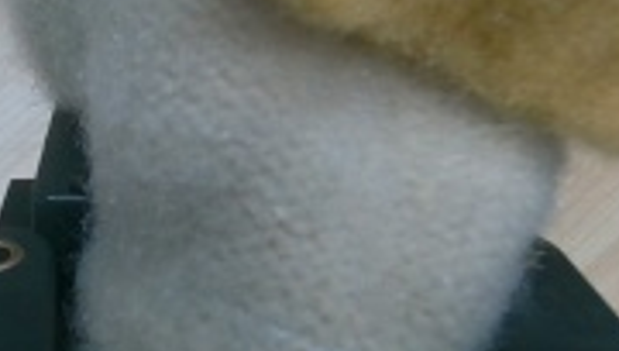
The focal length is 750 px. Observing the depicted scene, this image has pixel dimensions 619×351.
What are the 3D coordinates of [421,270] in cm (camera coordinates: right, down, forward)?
(0.8, 0.7, 6.2)

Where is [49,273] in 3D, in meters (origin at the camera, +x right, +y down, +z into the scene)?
(-0.026, 0.010, 0.072)

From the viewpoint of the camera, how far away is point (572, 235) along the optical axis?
0.942 ft

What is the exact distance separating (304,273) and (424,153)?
0.013 metres

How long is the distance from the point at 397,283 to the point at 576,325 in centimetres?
2.3

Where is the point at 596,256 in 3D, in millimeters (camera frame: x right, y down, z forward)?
(97, 28, 287)

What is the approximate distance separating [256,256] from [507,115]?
0.074ft

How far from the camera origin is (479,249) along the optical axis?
6.3cm

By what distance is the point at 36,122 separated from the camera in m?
0.241

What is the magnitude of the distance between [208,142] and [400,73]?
0.016 meters

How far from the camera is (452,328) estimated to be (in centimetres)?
6.4

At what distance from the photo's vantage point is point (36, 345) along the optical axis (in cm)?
6.2

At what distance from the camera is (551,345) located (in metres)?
0.072

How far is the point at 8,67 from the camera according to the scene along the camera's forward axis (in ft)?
0.803

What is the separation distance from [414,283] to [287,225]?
0.011 meters

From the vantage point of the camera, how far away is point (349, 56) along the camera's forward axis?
59 mm

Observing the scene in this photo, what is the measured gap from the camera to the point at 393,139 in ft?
0.198
